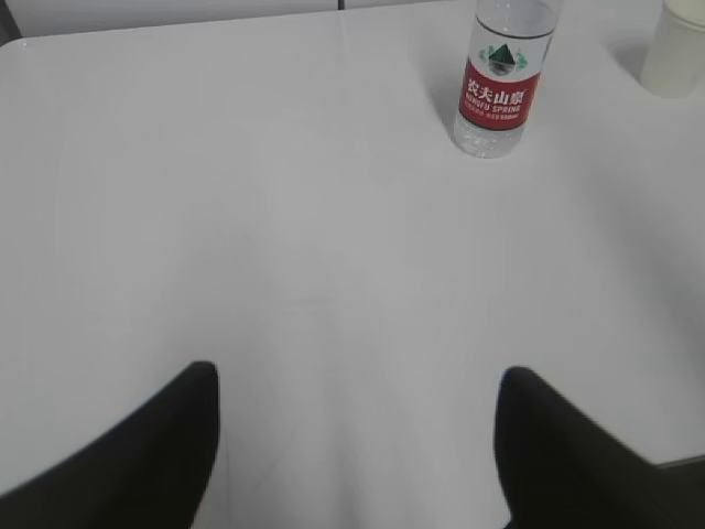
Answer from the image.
Which is nearer in depth, the spot at <588, 379> or the spot at <76, 191>? Reply in plain English.
Looks like the spot at <588, 379>.

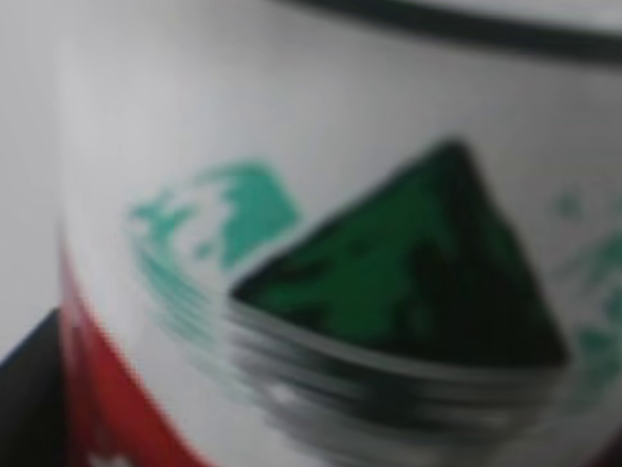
Which is nearer in depth, the spot at <42, 271> or the spot at <65, 399>? Reply in plain English.
Looks like the spot at <65, 399>.

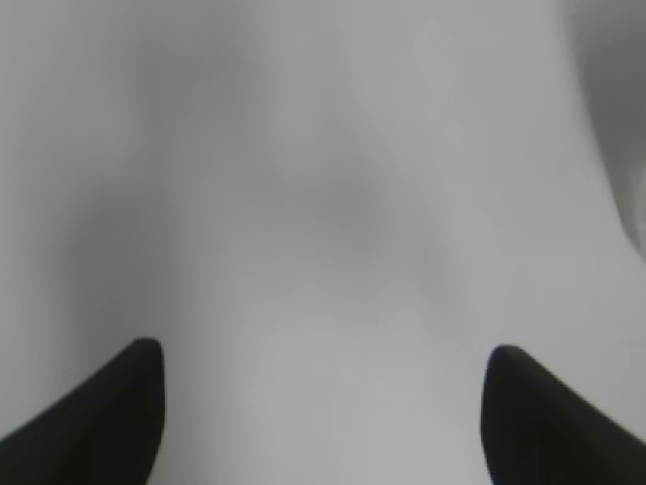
Which is nearer in depth, the spot at <30, 427> or the spot at <61, 296>? Reply in plain English.
Looks like the spot at <30, 427>.

